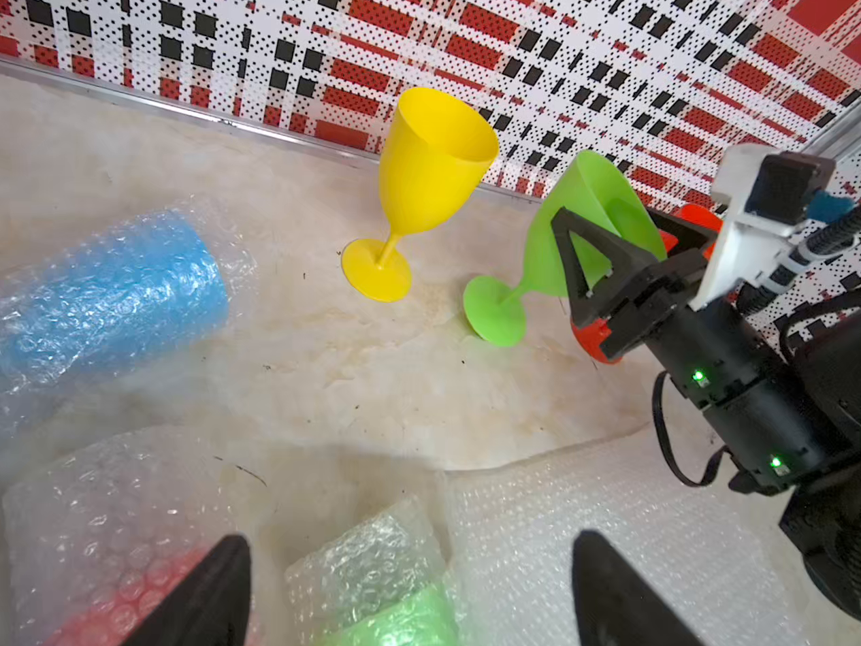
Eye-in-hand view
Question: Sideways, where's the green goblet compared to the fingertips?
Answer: 12.4 centimeters right

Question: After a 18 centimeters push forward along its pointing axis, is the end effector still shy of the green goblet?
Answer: Yes

